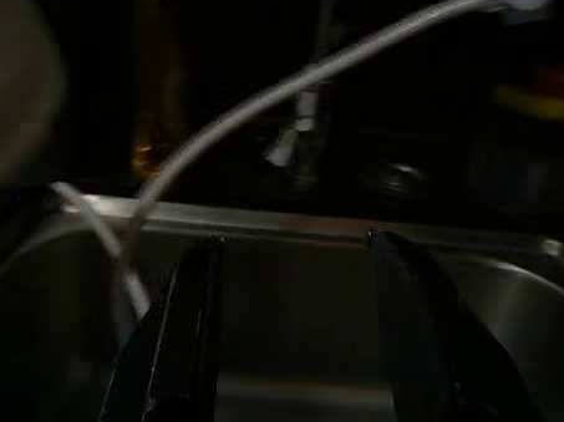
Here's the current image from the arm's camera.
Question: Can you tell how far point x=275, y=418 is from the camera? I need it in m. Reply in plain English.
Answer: The distance from the camera to point x=275, y=418 is 0.523 m.

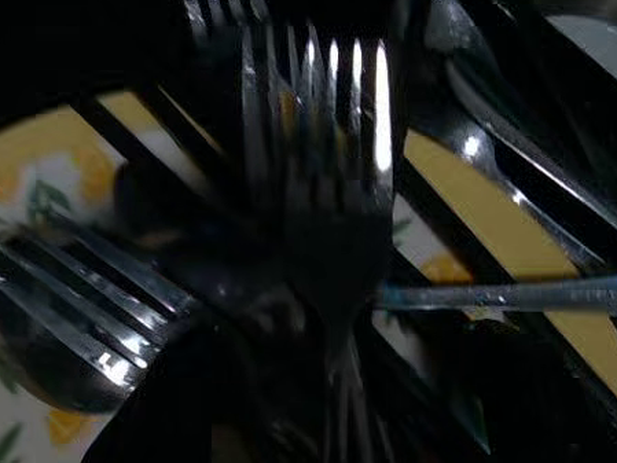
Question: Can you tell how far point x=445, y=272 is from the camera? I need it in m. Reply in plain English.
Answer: The distance from the camera to point x=445, y=272 is 0.133 m.

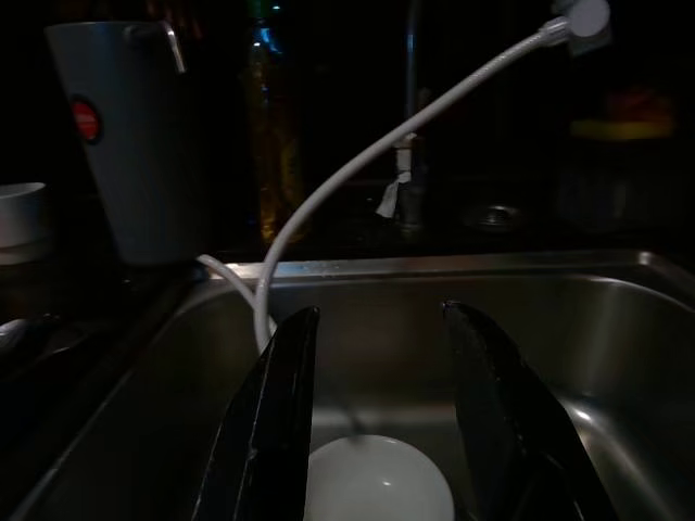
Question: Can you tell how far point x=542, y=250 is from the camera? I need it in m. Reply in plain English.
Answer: The distance from the camera to point x=542, y=250 is 0.488 m.

